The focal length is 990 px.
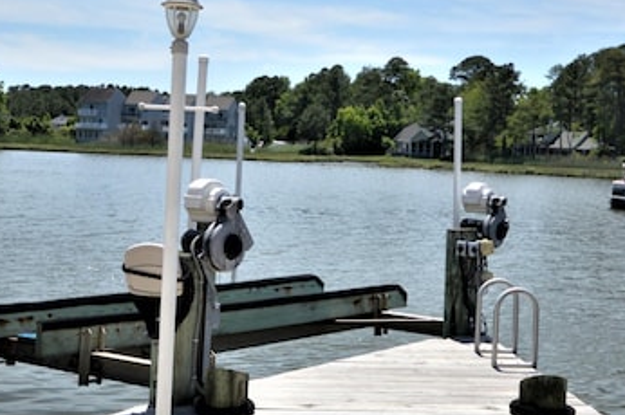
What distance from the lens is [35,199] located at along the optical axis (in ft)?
151

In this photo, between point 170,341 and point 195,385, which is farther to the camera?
point 195,385

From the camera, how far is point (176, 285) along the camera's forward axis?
240 inches

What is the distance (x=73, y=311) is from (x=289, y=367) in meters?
3.39

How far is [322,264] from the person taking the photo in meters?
26.0

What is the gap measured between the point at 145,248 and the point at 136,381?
6.15 feet

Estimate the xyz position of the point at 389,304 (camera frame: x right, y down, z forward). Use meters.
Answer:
(0.91, 1.14, 11.71)

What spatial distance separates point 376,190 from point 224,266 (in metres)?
60.7

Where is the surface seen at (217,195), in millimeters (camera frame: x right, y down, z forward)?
(-657, -82, 6844)

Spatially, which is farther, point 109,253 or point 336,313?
point 109,253

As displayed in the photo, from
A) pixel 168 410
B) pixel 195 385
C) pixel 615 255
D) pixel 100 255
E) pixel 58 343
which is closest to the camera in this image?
pixel 168 410

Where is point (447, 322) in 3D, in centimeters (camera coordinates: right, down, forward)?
(144, 122, 1056)

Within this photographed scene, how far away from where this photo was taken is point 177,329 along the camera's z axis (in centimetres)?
696

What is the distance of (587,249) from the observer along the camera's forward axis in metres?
33.3

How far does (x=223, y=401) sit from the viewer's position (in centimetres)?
683

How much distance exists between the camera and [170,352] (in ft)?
19.9

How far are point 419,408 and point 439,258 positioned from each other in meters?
21.0

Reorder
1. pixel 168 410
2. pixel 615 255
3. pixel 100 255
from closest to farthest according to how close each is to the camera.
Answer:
pixel 168 410, pixel 100 255, pixel 615 255

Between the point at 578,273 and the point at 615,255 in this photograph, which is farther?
the point at 615,255

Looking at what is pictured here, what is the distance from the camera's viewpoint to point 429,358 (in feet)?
30.7

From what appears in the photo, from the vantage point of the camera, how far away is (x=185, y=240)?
6.88 metres

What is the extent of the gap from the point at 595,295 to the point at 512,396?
15.2m

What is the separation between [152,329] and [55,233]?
2431 centimetres
